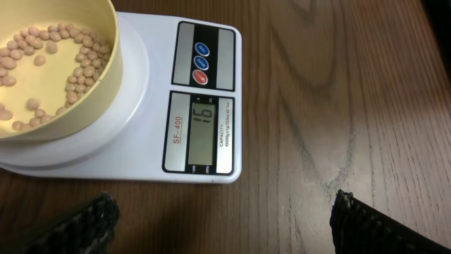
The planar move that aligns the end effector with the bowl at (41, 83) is 5.3 inches left and 1.1 inches up.
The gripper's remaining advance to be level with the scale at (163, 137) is 3.4 inches.
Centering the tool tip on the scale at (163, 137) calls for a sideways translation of 1.9 inches left.
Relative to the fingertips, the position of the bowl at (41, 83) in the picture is higher.
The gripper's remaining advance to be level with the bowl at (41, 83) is 3.6 inches.
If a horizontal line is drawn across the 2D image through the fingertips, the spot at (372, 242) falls below it.
